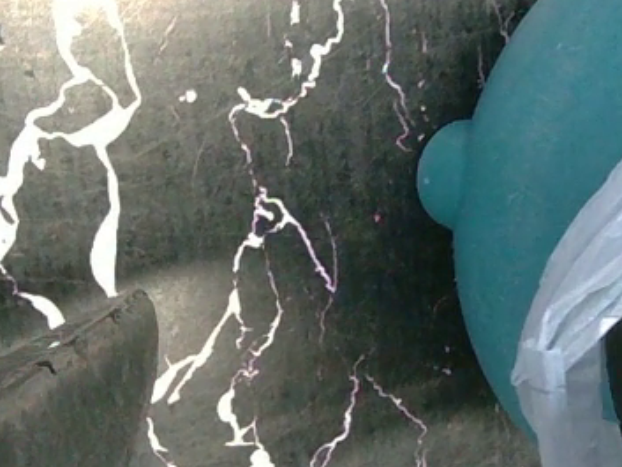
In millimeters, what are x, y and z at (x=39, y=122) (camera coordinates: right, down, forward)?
(-66, -27, 193)

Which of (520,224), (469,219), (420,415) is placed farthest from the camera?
(420,415)

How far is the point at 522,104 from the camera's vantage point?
0.189 m

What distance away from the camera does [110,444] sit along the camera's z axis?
13.0cm

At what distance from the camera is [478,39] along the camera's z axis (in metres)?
0.244

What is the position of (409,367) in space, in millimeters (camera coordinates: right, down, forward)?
(34, 46, 260)

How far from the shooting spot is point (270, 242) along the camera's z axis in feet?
0.746

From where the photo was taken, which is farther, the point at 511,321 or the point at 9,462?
the point at 511,321

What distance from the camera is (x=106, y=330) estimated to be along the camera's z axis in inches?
5.07

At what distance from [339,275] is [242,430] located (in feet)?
0.183

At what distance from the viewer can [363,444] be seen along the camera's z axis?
258 millimetres

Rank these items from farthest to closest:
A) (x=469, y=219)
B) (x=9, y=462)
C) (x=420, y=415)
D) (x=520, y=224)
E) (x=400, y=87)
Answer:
(x=420, y=415)
(x=400, y=87)
(x=469, y=219)
(x=520, y=224)
(x=9, y=462)

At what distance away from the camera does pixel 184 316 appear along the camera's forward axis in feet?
0.723

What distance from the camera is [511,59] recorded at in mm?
205

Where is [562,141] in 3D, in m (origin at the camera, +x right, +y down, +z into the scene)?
(0.059, -0.021, 0.173)

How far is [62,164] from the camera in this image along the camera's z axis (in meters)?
0.198

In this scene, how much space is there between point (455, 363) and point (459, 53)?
10.8 centimetres

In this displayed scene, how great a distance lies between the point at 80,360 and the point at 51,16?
105mm

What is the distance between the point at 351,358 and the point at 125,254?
0.268 feet

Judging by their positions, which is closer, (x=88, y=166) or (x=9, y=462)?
(x=9, y=462)

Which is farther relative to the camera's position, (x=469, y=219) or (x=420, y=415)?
(x=420, y=415)

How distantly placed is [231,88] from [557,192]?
0.093 meters

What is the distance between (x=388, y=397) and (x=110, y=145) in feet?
0.408
